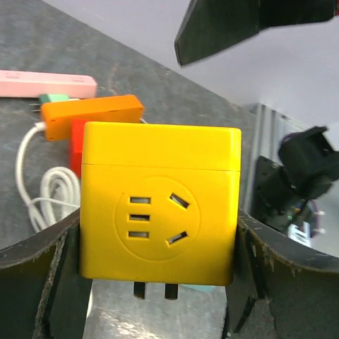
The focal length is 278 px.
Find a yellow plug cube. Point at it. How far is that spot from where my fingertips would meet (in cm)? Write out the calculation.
Where the fingertips would meet: at (158, 205), depth: about 14.9 cm
Yellow plug cube: at (159, 205), depth: about 10.0 cm
Forward = object depth - fingertip depth = 10.0 - 14.9 = -4.9 cm
Right of the fingertips: about 0.1 cm
Down from the fingertips: about -0.6 cm
Distance = sqrt(forward^2 + right^2 + down^2) = sqrt((-4.9)^2 + 0.1^2 + (-0.6)^2) = 4.9 cm
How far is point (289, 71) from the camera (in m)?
0.64
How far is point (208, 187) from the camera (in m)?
0.10
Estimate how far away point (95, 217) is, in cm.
10.1
